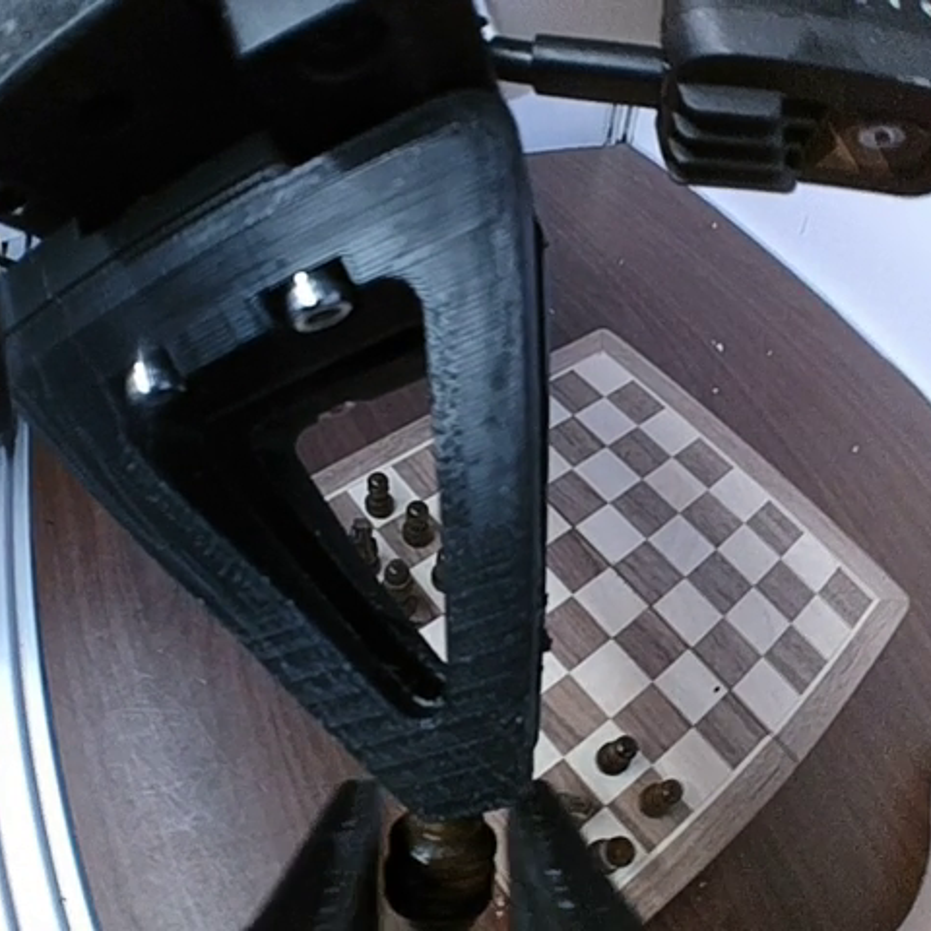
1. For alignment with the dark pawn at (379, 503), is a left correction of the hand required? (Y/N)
Y
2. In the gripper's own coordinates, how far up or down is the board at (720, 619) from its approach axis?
down by 11.9cm
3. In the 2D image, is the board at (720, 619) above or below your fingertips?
above
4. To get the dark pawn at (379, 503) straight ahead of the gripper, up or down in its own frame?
down
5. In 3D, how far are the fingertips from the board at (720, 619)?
27.4cm
